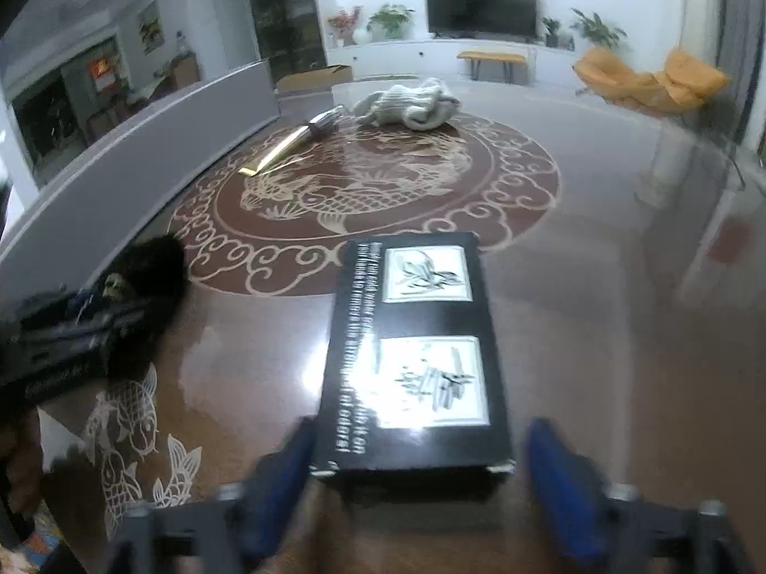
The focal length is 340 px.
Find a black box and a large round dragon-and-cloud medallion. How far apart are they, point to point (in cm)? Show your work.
Black box: pixel (414, 418), depth ≈ 9.0 cm
Large round dragon-and-cloud medallion: pixel (271, 234), depth ≈ 18.8 cm
Gap across the image ≈ 12.0 cm
Depth gap = 18.8 - 9.0 = 9.8 cm
Straight-line distance = √(gap across the image² + depth gap²) = √(12.0² + 9.8²) = 15.5 cm
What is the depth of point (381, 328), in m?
0.109
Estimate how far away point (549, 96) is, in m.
0.372
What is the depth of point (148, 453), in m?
0.106
